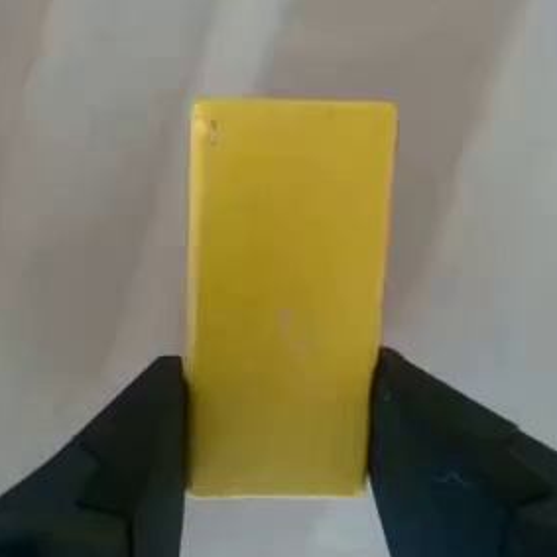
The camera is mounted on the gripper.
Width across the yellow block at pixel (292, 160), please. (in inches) 1.1
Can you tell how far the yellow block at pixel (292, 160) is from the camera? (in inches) 3.6
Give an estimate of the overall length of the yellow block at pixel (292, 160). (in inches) 2.3
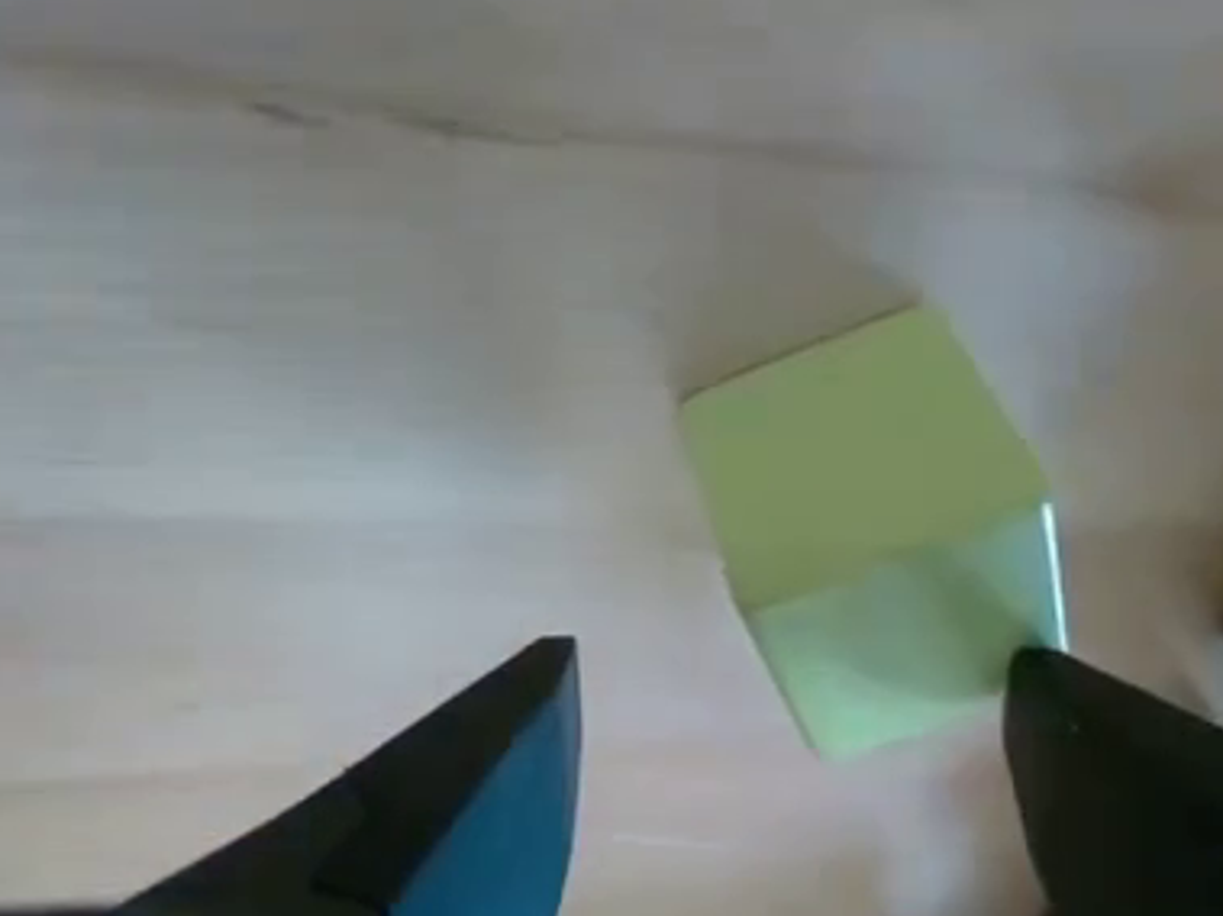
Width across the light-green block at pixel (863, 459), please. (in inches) 1.2
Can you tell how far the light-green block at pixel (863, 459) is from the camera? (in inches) 3.9
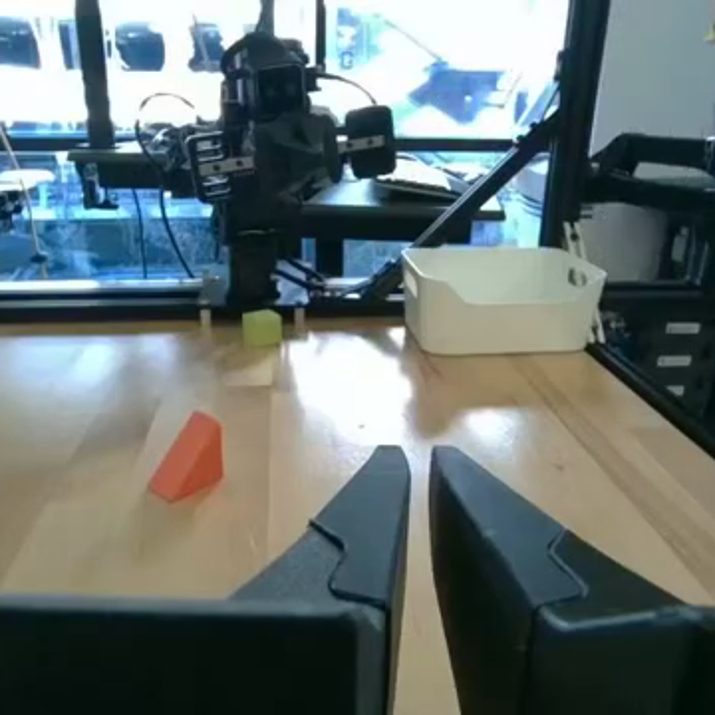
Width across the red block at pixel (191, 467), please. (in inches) 1.5
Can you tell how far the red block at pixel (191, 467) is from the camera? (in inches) 16.5
